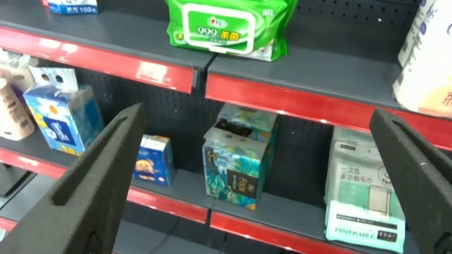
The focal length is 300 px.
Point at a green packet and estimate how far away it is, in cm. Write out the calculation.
Position in the image: (229, 15)
Edges: (169, 9), (285, 26)
Apparent size = √((285 − 169)² + (26 − 9)²) = 117 px
True size ≈ 18.0 cm
Depth = focal length × true size ÷ apparent size = 300 × 18.0 ÷ 117 = 46.2 cm
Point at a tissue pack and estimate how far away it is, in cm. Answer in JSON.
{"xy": [153, 165], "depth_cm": 69.4}
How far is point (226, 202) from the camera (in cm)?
72.4
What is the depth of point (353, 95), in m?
0.43
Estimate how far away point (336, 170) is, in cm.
69.7
